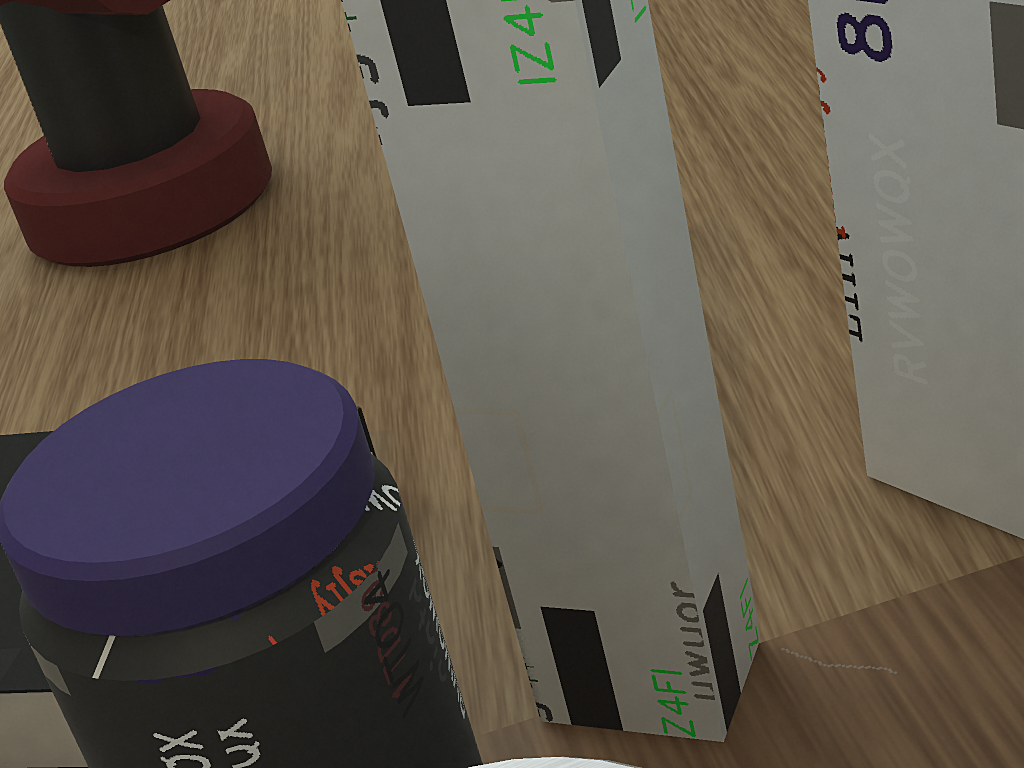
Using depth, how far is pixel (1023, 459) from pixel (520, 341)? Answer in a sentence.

Going straight from pixel (1023, 459) to pixel (520, 341) covers 5.6 inches.

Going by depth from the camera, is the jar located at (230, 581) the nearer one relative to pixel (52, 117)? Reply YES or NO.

YES

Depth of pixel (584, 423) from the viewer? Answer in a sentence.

The range from the camera to pixel (584, 423) is 13.0 inches.

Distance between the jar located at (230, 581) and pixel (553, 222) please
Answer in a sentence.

As the crow flies, the jar located at (230, 581) to pixel (553, 222) is 3.9 inches.

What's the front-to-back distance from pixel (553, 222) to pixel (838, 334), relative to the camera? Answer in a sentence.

How much farther pixel (838, 334) is than pixel (553, 222) from the camera: 8.0 inches.

